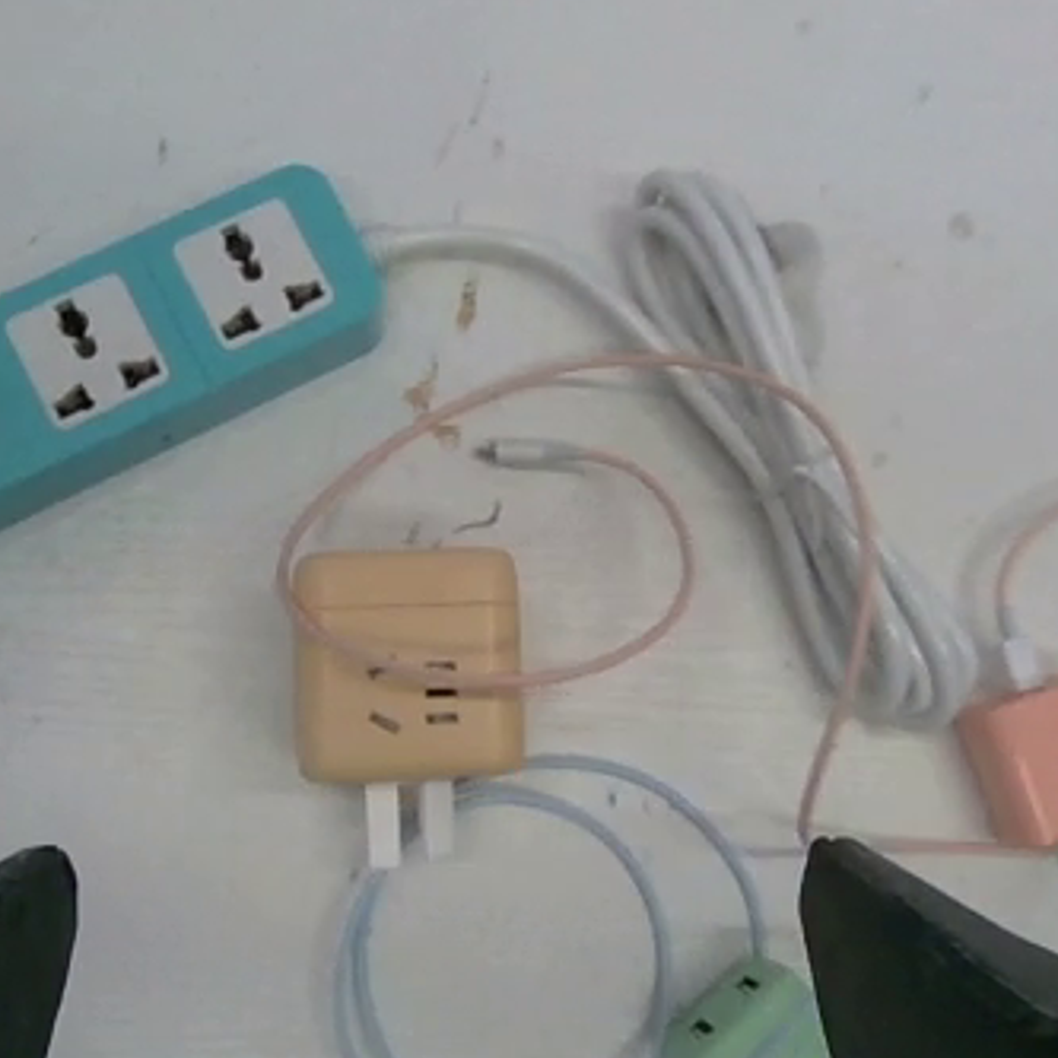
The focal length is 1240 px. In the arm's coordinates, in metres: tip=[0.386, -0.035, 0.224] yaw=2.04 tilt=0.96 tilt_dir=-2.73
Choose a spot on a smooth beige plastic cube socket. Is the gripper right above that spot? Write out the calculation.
Smooth beige plastic cube socket: pixel (414, 608)
Going straight down, the gripper lands at: (405, 820)
Gap right in the image ≈ 0.001 m
Gap up in the image ≈ 0.052 m
Image right, in the arm's axes = (cos(yaw), sin(yaw)) = (cos(2.04), sin(2.04)) = (-0.452, 0.892)
Image up, in the arm's axes = (-sin(yaw), cos(yaw)) = (-0.892, -0.452)
Move = gap right * image right + gap up * image up = 0.001 * (-0.452, 0.892) + 0.052 * (-0.892, -0.452) = (-0.047, -0.023) m
Goal = tip + move = (0.386, -0.035) + (-0.047, -0.023) = (0.339, -0.058) m
Length of the move = sqrt((-0.047)^2 + (-0.023)^2) = 0.052 m
Lined up (within 0.02 m)? 0.052 >= 0.02, so no
